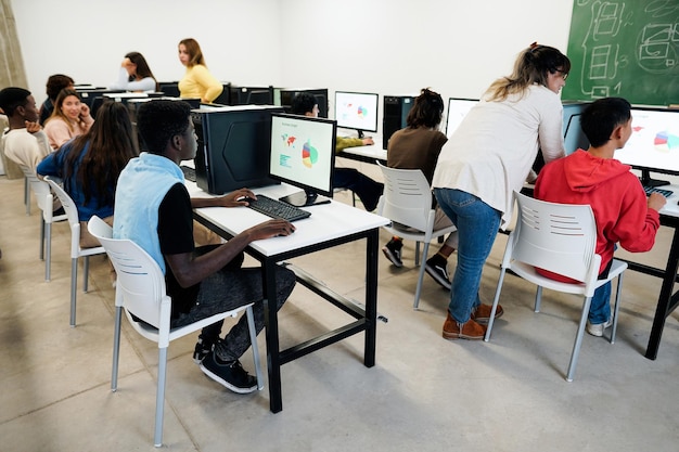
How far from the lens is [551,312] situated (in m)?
2.52

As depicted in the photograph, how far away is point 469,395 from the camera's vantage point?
1.89m

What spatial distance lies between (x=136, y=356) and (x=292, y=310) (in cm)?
80

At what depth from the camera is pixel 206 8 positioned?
716 cm

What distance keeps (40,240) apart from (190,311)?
8.08 feet

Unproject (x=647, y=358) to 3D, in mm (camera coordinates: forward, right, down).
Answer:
(2109, 1371, 590)

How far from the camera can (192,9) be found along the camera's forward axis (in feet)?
23.1

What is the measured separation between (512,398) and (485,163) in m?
0.96

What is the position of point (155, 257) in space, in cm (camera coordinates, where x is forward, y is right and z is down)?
(152, -59, 10)

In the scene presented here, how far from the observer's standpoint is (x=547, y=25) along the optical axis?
451 centimetres

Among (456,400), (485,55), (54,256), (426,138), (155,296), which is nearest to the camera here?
(155,296)

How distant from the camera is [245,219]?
192 centimetres

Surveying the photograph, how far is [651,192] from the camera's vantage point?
7.39 feet

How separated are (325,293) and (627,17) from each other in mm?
3676

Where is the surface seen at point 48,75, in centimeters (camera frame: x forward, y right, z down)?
(611, -376, -195)

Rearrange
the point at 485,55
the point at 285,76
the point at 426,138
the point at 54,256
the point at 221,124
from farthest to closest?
the point at 285,76, the point at 485,55, the point at 54,256, the point at 426,138, the point at 221,124

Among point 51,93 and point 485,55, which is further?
point 485,55

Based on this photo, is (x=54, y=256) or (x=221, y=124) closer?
(x=221, y=124)

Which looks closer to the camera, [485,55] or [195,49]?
[195,49]

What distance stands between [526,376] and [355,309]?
776mm

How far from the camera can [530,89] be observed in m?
1.99

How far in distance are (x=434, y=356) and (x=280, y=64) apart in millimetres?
7011

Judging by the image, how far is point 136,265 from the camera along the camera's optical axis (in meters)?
1.47
